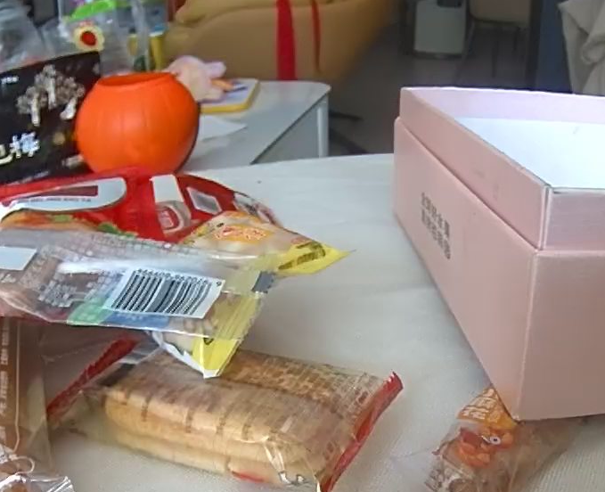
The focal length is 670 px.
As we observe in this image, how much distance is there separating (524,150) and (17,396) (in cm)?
27.5

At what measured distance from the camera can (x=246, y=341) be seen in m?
0.248

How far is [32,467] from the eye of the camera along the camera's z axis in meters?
0.146

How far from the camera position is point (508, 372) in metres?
0.176

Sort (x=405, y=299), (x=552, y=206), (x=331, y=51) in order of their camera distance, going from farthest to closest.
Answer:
(x=331, y=51)
(x=405, y=299)
(x=552, y=206)

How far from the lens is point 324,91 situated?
1.291 m

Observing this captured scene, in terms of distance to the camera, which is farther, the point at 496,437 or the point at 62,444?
the point at 62,444

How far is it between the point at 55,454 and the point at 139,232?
93 millimetres

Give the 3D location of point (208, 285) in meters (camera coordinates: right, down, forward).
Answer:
(-0.028, 0.011, 0.193)

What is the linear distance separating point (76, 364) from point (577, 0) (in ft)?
6.379

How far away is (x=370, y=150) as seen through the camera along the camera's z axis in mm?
2286

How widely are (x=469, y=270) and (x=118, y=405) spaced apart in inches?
4.59

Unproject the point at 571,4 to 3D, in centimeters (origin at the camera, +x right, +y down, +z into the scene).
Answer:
(75.8, -75.3, 179.0)

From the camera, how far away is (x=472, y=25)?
385.4 centimetres

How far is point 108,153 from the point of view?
30.16 inches

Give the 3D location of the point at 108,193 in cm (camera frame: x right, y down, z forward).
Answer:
(-8.4, -2.5, 28.1)

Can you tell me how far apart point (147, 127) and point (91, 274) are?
1.938 feet

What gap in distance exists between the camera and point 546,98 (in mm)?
332

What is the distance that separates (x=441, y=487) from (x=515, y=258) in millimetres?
62

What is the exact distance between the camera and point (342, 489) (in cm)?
17.5

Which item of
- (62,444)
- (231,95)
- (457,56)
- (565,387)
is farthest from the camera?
(457,56)

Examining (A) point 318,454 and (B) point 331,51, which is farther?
(B) point 331,51
